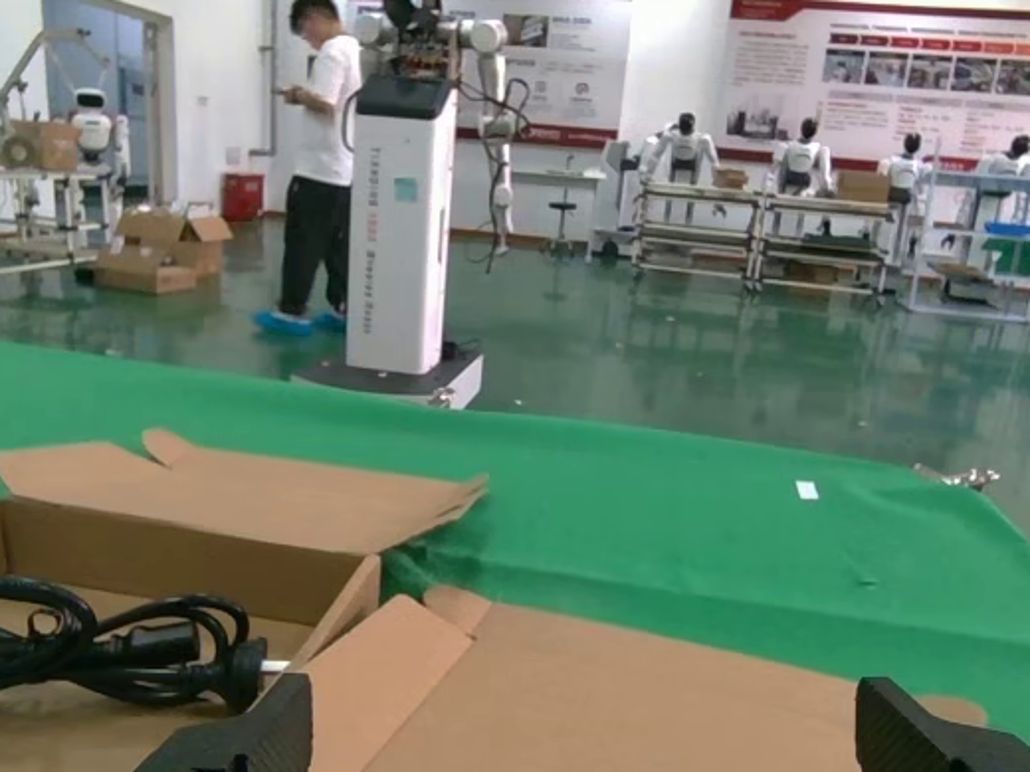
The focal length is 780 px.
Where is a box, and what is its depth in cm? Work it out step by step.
Position in the image: (858, 185)
Endpoints: (839, 184), (888, 190)
Apparent span = √((888 - 839)² + (190 - 184)²) = 49 px
Real span ≈ 34.2 cm
Distance = focal length × real span / apparent span = 780 × 34.2 / 49 = 544.4 cm
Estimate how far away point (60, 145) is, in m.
4.53
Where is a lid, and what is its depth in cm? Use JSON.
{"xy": [218, 491], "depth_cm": 58.1}
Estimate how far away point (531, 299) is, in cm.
504.2
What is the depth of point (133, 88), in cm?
592.4
